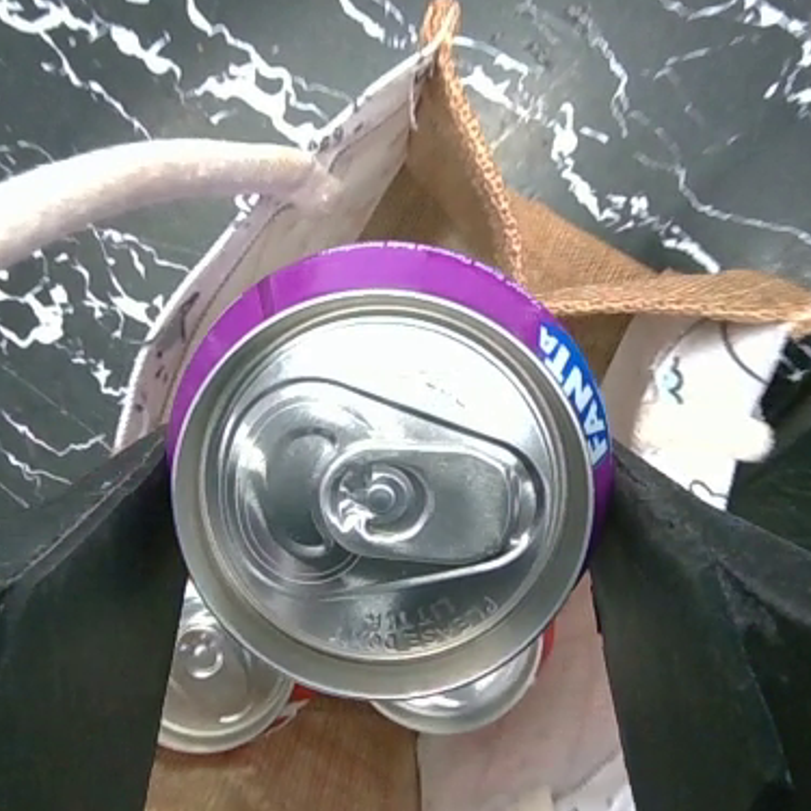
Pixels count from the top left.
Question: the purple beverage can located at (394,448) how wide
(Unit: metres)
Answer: around 0.059 metres

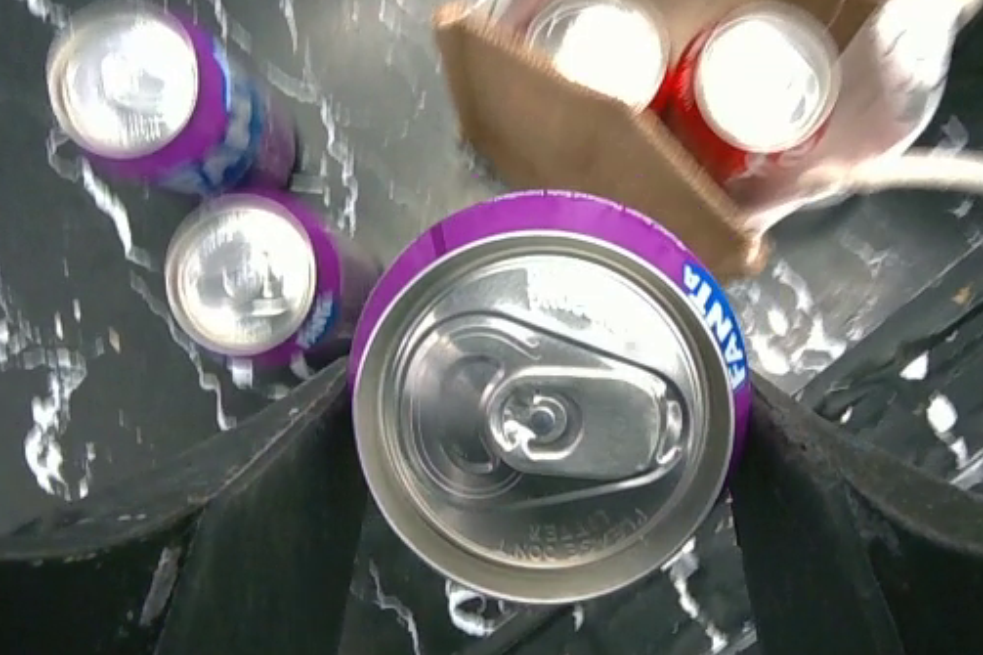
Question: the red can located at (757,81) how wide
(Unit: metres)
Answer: around 0.068 metres

